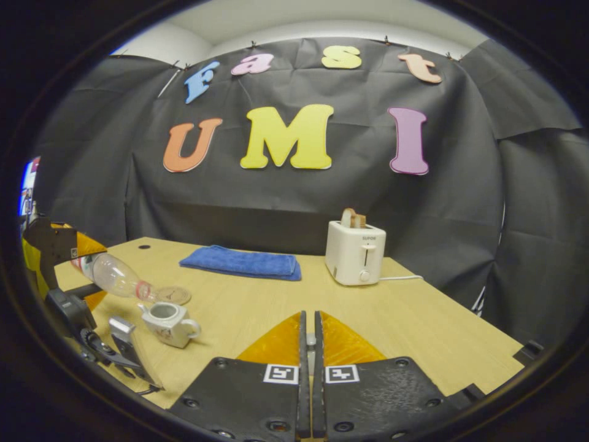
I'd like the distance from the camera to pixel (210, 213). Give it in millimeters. 768
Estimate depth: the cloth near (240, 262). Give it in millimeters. 550
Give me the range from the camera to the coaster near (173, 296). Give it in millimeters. 340
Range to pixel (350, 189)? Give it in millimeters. 654
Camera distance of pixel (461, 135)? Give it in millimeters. 497
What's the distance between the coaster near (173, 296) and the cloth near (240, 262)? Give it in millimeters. 236
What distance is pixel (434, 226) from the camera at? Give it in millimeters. 589
